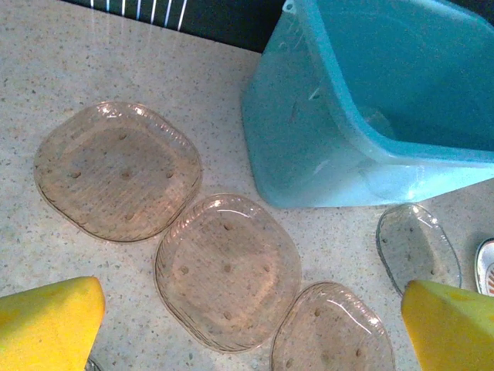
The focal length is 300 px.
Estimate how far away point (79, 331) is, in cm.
8.3
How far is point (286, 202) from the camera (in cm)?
34.9
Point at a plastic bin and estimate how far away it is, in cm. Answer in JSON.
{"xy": [367, 102], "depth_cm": 50.2}
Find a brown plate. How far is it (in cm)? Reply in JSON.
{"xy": [329, 331], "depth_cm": 33.3}
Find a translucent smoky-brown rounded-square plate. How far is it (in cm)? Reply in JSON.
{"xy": [227, 263], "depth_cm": 31.8}
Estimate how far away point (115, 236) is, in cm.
28.3
